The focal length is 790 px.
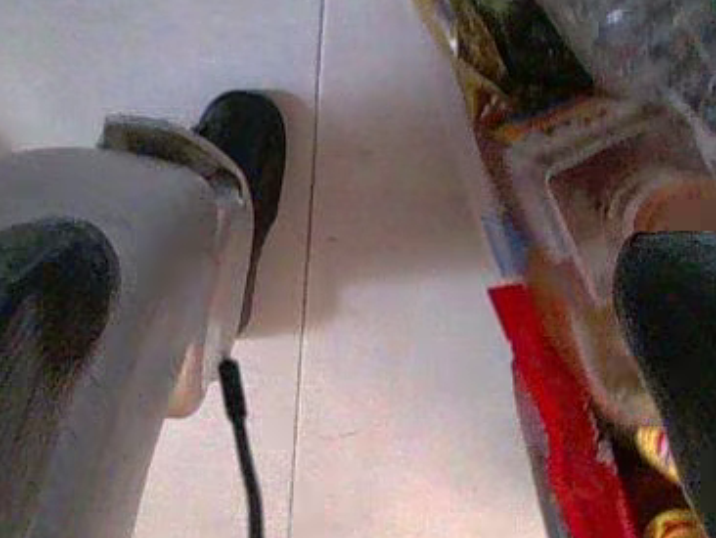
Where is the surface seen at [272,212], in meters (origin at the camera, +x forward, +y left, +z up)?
(0.623, 0.068, 0.046)

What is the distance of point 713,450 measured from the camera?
88 mm

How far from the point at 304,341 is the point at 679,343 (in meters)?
0.59

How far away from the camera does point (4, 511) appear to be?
7.8cm

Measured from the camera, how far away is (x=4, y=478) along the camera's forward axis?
77 mm

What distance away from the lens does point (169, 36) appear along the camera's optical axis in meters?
0.59

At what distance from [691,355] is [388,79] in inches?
20.96

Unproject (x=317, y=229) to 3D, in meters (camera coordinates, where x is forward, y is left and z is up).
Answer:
(0.643, 0.033, 0.033)

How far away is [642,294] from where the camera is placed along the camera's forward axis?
0.10 metres

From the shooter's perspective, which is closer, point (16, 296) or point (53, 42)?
point (16, 296)

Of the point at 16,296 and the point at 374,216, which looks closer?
the point at 16,296

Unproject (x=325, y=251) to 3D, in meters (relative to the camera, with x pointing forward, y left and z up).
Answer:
(0.649, 0.027, 0.016)

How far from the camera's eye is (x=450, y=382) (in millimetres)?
674

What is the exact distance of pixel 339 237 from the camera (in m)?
0.64

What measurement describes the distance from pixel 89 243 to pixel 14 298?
0.079ft

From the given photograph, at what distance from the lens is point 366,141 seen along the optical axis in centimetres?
61.8

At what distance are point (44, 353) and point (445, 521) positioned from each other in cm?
67.7

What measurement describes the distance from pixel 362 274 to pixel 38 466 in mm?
566

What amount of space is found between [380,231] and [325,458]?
0.21 meters

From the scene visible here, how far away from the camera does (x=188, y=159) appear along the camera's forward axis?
0.33m
